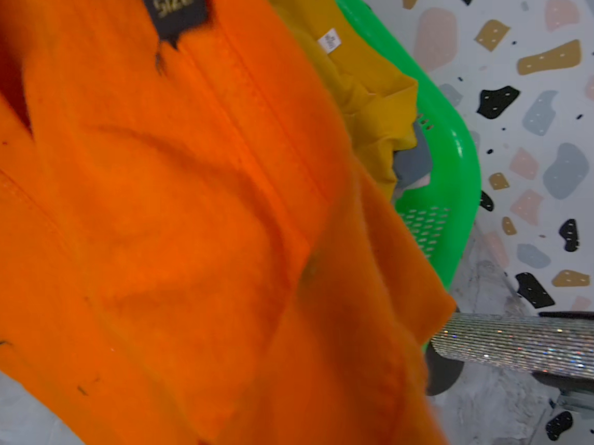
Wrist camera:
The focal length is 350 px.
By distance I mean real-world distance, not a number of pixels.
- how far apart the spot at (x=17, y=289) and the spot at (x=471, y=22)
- Approximately 44.3 cm.
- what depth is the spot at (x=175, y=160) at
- The depth is 10.3 cm.
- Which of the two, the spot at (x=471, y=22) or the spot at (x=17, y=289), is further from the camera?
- Farther: the spot at (x=471, y=22)
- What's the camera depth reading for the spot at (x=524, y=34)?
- About 35.8 cm from the camera.
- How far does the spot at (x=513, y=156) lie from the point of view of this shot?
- That's 42.4 cm.
